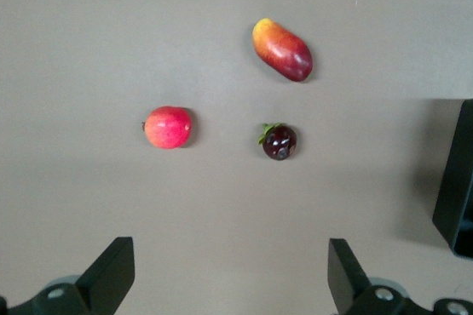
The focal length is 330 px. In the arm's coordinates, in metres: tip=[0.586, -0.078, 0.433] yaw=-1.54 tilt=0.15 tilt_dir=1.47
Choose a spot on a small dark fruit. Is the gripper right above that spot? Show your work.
Small dark fruit: at (278, 139)
Spot straight below the gripper: (281, 151)
Error right in the image ≈ -0.004 m
Error up in the image ≈ 0.021 m
Image right, in the arm's axes = (cos(yaw), sin(yaw)) = (cos(-1.54), sin(-1.54)) = (0.031, -1.000)
Image up, in the arm's axes = (-sin(yaw), cos(yaw)) = (1.000, 0.031)
Move = error right · image right + error up · image up = -0.004 · (0.031, -1.000) + 0.021 · (1.000, 0.031) = (0.021, 0.005) m
New position = tip + move = (0.586, -0.078) + (0.021, 0.005) = (0.607, -0.073) m
Length of the move = √(0.021² + 0.005²) = 0.022 m
Lined up (within 0.02 m)? 0.022 ≥ 0.02, so no
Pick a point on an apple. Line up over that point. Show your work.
Apple: at (168, 124)
Spot straight below the gripper: (281, 151)
Error right in the image ≈ -0.188 m
Error up in the image ≈ 0.049 m
Image right, in the arm's axes = (cos(yaw), sin(yaw)) = (cos(-1.54), sin(-1.54)) = (0.031, -1.000)
Image up, in the arm's axes = (-sin(yaw), cos(yaw)) = (1.000, 0.031)
Move = error right · image right + error up · image up = -0.188 · (0.031, -1.000) + 0.049 · (1.000, 0.031) = (0.043, 0.190) m
New position = tip + move = (0.586, -0.078) + (0.043, 0.190) = (0.629, 0.112) m
Length of the move = √(0.043² + 0.190²) = 0.195 m
Lined up before moving (within 0.02 m)? 0.195 ≥ 0.02, so no
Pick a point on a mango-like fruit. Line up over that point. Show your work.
Mango-like fruit: at (278, 46)
Spot straight below the gripper: (281, 151)
Error right in the image ≈ -0.001 m
Error up in the image ≈ 0.170 m
Image right, in the arm's axes = (cos(yaw), sin(yaw)) = (cos(-1.54), sin(-1.54)) = (0.031, -1.000)
Image up, in the arm's axes = (-sin(yaw), cos(yaw)) = (1.000, 0.031)
Move = error right · image right + error up · image up = -0.001 · (0.031, -1.000) + 0.170 · (1.000, 0.031) = (0.170, 0.006) m
New position = tip + move = (0.586, -0.078) + (0.170, 0.006) = (0.756, -0.072) m
Length of the move = √(0.170² + 0.006²) = 0.170 m
Lined up before moving (within 0.02 m)? 0.170 ≥ 0.02, so no
